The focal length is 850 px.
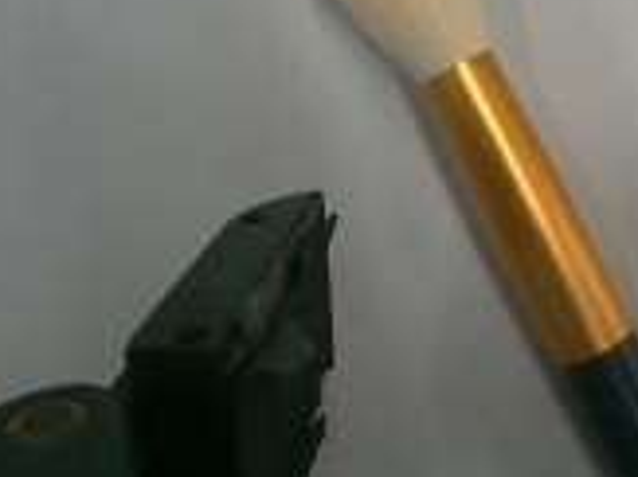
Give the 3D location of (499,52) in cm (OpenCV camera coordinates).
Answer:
(2.8, -2.9, 12.8)

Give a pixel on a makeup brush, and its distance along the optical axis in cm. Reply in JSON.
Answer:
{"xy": [526, 220], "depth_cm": 11.7}

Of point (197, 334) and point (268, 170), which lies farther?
point (268, 170)

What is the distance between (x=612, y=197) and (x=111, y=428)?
0.285ft

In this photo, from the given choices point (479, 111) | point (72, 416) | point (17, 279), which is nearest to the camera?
point (72, 416)

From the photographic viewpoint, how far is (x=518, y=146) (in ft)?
0.378

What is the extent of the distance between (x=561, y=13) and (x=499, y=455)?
0.228 feet

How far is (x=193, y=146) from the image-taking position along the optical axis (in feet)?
0.434

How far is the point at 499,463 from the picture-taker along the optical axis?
0.131 metres

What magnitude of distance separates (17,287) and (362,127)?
5.6 cm

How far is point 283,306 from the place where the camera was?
0.282ft

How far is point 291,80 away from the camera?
130 mm

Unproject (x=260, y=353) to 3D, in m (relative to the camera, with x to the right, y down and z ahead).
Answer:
(-0.005, 0.010, 0.077)

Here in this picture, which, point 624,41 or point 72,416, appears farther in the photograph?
point 624,41

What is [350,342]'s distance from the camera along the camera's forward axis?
13.2 centimetres

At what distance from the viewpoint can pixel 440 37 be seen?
11.5 centimetres

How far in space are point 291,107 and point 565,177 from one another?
0.141 ft

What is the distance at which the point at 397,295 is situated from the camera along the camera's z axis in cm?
13.1
